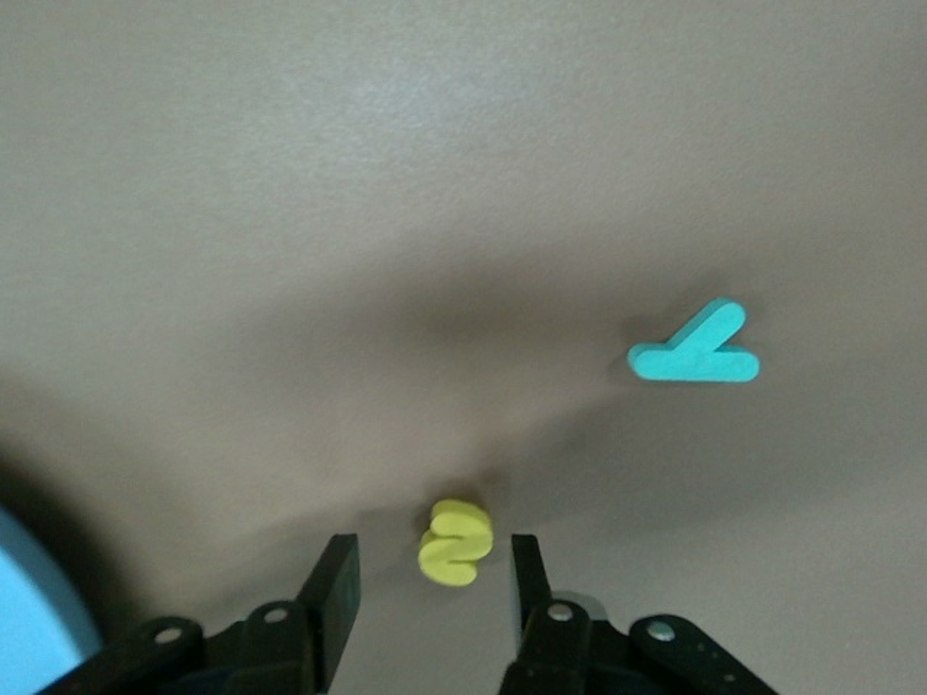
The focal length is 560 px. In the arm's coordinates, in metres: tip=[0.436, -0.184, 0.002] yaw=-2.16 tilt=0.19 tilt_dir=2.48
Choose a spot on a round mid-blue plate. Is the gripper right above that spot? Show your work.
Round mid-blue plate: at (55, 633)
Going straight down, the gripper lands at: (433, 556)
Error right in the picture ≈ -0.101 m
Error up in the picture ≈ -0.006 m
Picture right, in the arm's axes = (cos(yaw), sin(yaw)) = (cos(-2.16), sin(-2.16)) = (-0.556, -0.831)
Picture up, in the arm's axes = (-sin(yaw), cos(yaw)) = (0.831, -0.556)
Move = error right × picture right + error up × picture up = -0.101 × (-0.556, -0.831) + (-0.006) × (0.831, -0.556) = (0.051, 0.087) m
New position = tip + move = (0.436, -0.184) + (0.051, 0.087) = (0.487, -0.097) m
Length of the move = √(0.051² + 0.087²) = 0.101 m
Lined up (within 0.02 m)? 0.101 ≥ 0.02, so no
